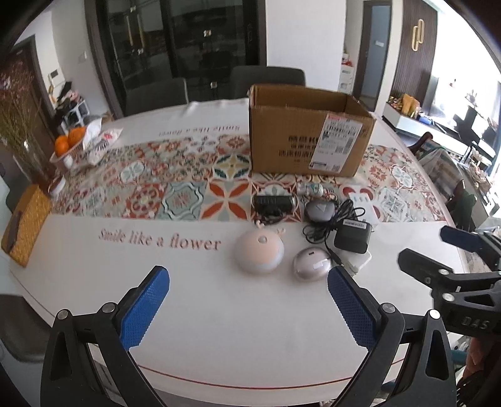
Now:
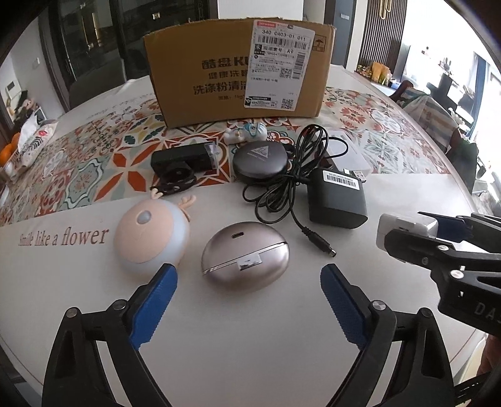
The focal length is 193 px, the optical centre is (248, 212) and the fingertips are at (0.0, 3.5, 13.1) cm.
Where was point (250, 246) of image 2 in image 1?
[317, 259]
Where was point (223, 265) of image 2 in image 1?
[305, 268]
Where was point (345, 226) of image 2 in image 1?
[354, 251]
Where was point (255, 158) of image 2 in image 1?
[317, 210]
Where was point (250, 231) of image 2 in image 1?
[316, 252]
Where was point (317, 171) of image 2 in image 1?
[342, 219]
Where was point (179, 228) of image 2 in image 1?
[282, 247]
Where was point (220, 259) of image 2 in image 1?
[303, 265]
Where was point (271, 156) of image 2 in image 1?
[326, 211]
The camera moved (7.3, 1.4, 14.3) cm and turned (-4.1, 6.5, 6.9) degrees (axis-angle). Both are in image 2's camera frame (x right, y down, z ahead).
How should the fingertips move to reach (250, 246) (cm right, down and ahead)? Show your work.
In image 1: (317, 259)
Lens distortion: too large to triangulate
Depth by eye ≈ 12.6 cm
Right of the camera = (x − centre x) × depth / focal length = (250 − 248) × 12.6 / 193 = 0.1 cm
Down from the camera = (y − centre y) × depth / focal length = (246 − 212) × 12.6 / 193 = 2.2 cm
From the fingertips = (right, down, depth) − fingertips = (0.1, 2.2, 12.6) − (0.0, 3.5, 13.1) = (0.1, -1.3, -0.5) cm
Between the fingers? maybe
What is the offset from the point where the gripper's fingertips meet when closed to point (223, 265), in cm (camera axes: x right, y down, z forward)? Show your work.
In image 1: (305, 268)
Lens distortion: too large to triangulate
Depth by eye ≈ 12.0 cm
Right of the camera = (x − centre x) × depth / focal length = (223 − 248) × 12.0 / 193 = -1.6 cm
Down from the camera = (y − centre y) × depth / focal length = (265 − 212) × 12.0 / 193 = 3.3 cm
From the fingertips = (right, down, depth) − fingertips = (-1.6, 3.3, 12.0) − (0.0, 3.5, 13.1) = (-1.6, -0.2, -1.1) cm
Between the fingers? yes
